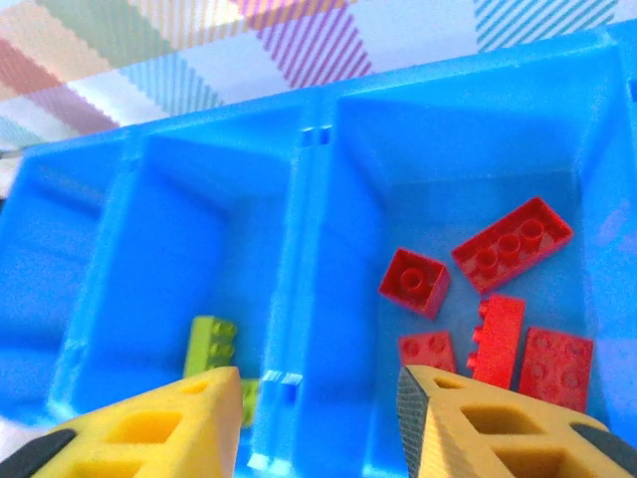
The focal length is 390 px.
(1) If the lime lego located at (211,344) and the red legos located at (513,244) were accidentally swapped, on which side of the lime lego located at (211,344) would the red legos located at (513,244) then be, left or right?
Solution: Left
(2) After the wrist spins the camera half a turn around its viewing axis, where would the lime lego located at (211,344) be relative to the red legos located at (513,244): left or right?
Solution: Right
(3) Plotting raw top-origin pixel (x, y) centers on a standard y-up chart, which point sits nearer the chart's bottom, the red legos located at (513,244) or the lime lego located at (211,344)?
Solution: The red legos
